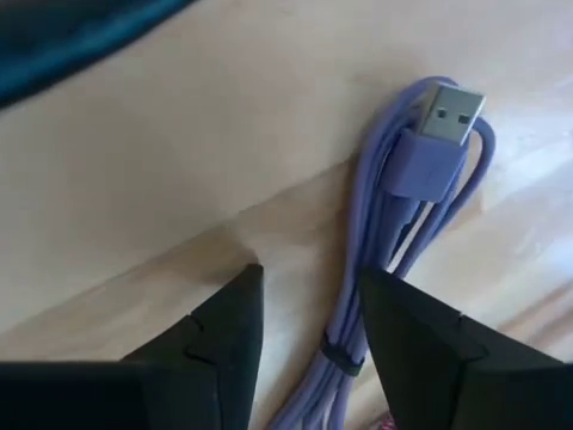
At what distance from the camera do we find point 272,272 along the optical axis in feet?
0.348

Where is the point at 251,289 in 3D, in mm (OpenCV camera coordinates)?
(-8, 17, 88)

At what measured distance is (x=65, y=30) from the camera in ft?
0.207

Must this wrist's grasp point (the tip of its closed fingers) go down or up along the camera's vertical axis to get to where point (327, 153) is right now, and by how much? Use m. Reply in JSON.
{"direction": "up", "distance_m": 0.035}

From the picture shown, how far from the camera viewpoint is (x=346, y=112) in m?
0.093

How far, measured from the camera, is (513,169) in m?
0.131

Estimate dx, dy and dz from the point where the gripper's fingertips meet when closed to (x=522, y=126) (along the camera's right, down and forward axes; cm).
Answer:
(6.6, -4.8, 1.3)

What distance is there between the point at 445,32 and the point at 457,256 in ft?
0.255

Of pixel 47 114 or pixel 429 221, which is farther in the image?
pixel 429 221

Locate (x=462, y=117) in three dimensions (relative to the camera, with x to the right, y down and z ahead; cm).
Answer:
(4.4, -2.4, 9.7)

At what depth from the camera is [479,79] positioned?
10.6 centimetres

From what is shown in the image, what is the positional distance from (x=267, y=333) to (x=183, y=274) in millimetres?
37

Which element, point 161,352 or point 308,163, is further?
point 308,163

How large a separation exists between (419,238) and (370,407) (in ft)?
0.289

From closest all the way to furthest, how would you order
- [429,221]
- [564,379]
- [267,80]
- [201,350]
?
[564,379], [201,350], [267,80], [429,221]

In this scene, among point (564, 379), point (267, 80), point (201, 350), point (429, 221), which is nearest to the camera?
point (564, 379)

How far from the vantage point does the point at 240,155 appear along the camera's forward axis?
86mm

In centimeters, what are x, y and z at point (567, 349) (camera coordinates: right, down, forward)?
(16.9, 8.1, 23.3)

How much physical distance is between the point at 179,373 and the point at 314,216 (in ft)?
0.217

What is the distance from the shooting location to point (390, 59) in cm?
9.1

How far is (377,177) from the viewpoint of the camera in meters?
0.102

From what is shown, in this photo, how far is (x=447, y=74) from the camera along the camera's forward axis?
10.1 centimetres

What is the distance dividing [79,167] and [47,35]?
23mm

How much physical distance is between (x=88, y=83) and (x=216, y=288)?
2.21 inches

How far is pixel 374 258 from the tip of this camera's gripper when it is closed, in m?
0.019

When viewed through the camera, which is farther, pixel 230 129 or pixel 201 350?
pixel 230 129

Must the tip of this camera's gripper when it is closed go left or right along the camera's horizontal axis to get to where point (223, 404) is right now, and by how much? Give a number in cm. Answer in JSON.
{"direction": "left", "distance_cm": 1.8}
